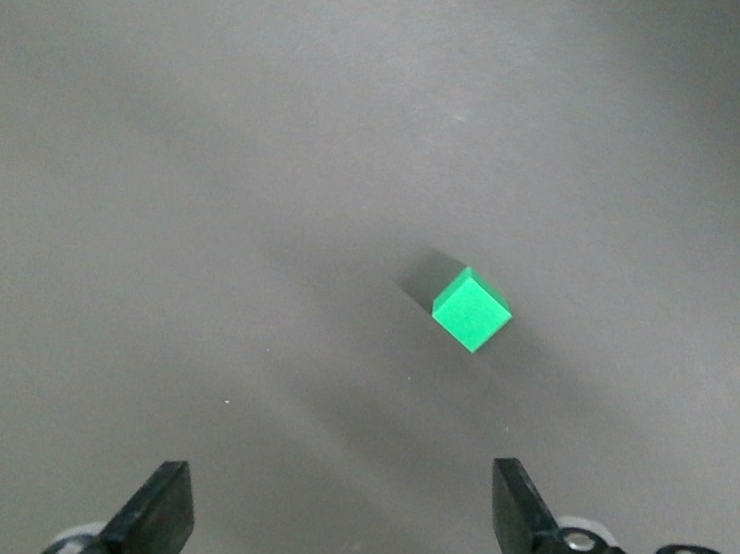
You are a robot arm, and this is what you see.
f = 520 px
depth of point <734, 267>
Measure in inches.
12.7
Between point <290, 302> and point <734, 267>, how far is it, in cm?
29.2
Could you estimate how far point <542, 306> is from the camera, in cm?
34.5
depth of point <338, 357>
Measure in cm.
37.4
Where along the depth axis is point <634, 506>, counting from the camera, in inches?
14.5
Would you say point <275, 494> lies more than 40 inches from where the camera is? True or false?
False
